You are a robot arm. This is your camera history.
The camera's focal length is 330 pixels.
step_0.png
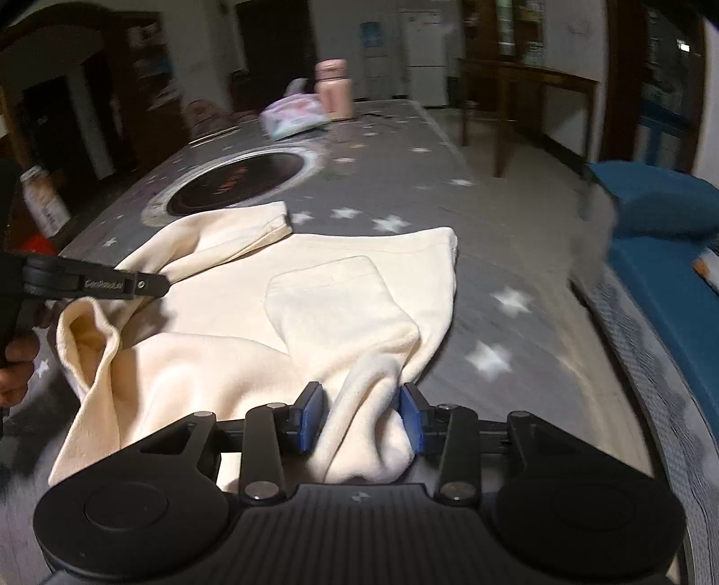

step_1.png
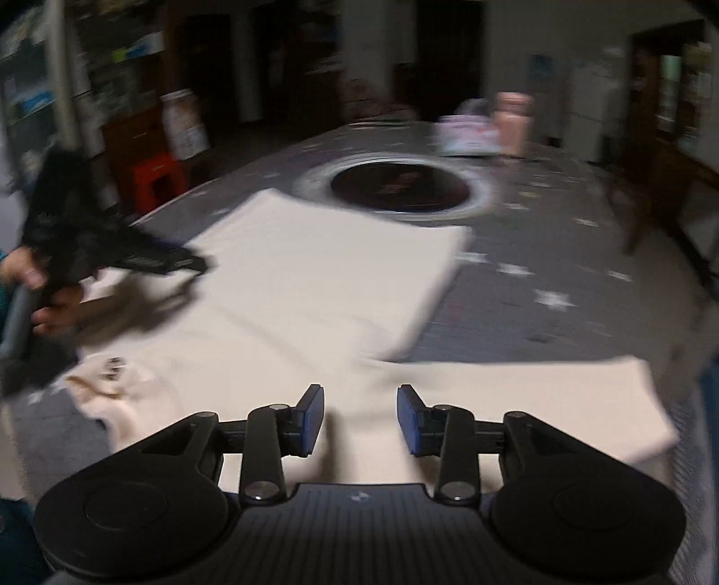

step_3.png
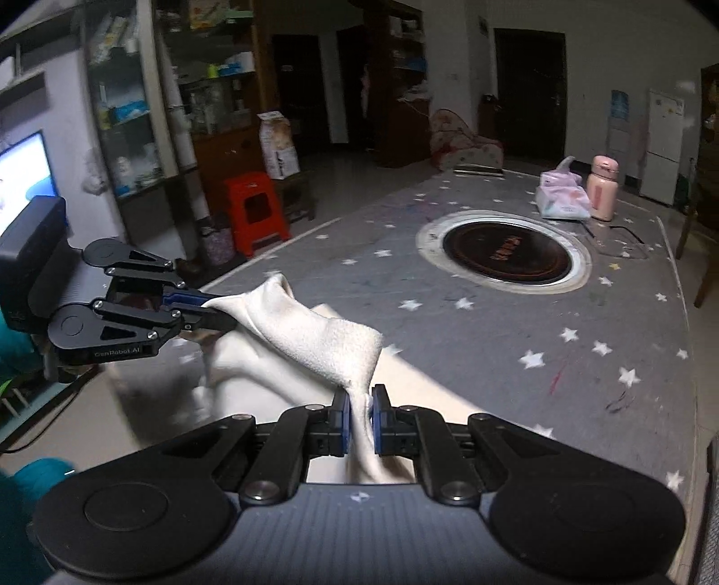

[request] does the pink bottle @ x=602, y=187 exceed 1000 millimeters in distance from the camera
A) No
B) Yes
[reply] A) No
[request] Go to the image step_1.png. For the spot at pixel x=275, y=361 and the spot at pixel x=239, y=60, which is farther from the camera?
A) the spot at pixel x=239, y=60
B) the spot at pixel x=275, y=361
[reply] A) the spot at pixel x=239, y=60
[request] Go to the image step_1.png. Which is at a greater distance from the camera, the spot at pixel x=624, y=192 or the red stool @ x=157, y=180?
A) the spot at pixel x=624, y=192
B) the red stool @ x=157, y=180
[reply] A) the spot at pixel x=624, y=192
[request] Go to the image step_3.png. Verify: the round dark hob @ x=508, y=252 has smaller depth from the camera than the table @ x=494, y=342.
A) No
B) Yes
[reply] A) No
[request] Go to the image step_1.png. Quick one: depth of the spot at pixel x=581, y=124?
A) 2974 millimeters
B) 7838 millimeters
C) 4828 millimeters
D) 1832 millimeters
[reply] A) 2974 millimeters
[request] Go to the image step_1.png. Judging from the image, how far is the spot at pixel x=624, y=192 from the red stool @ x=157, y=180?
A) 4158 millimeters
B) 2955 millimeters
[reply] A) 4158 millimeters
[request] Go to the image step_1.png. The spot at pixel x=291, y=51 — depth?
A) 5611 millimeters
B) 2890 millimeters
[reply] B) 2890 millimeters
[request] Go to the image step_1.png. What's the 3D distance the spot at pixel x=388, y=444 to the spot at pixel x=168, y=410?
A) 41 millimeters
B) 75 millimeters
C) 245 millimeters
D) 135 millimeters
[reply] D) 135 millimeters
